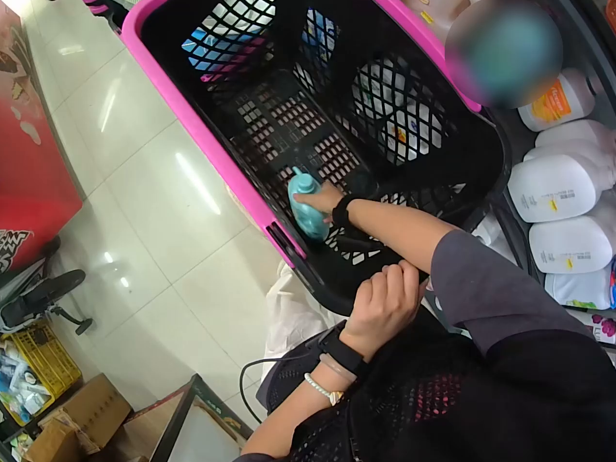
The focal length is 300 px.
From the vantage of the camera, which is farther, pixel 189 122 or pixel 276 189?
pixel 276 189

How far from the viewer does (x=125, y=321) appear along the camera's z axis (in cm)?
118.5

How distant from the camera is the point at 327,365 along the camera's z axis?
345 millimetres

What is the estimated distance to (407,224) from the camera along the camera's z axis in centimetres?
34.5

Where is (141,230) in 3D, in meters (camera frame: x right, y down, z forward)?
(-0.740, 0.003, 1.182)

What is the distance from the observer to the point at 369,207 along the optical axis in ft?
1.33

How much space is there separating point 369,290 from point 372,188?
1.688 ft

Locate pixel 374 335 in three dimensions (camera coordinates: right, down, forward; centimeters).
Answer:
(7.8, 12.2, 32.5)

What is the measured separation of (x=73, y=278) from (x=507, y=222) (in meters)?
1.64

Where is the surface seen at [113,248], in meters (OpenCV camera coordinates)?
(-0.901, 0.089, 1.170)

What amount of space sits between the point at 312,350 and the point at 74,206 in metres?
1.36

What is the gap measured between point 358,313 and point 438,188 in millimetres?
322

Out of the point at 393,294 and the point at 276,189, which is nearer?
the point at 393,294

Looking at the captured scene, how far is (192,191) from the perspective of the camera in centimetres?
117.7

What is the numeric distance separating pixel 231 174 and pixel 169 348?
1.24 m

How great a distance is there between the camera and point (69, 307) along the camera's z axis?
3.407 feet

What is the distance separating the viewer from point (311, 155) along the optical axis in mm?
781

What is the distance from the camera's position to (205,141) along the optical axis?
310 millimetres

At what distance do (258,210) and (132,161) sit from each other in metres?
1.14

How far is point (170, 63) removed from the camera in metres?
0.42
